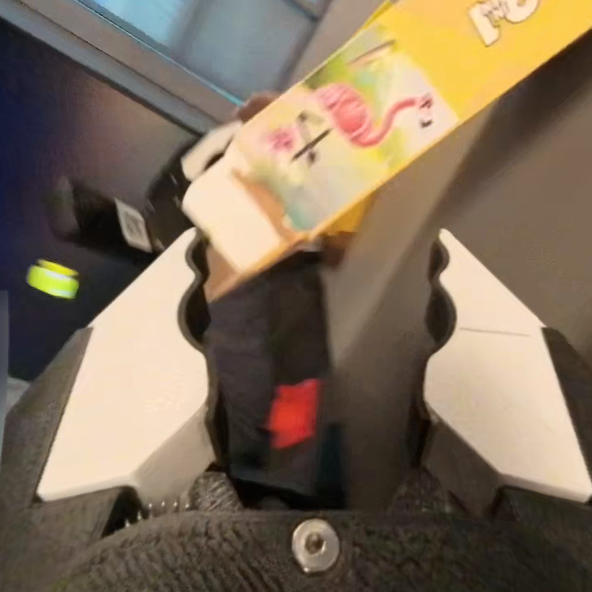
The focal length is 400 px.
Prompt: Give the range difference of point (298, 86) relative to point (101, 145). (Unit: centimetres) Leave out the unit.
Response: -130.7

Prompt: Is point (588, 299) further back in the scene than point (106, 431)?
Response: Yes

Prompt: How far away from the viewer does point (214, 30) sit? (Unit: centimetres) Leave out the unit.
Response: 253.2

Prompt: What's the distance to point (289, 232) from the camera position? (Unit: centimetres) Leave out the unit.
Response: 18.7

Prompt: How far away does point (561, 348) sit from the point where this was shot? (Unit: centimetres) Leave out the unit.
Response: 8.2

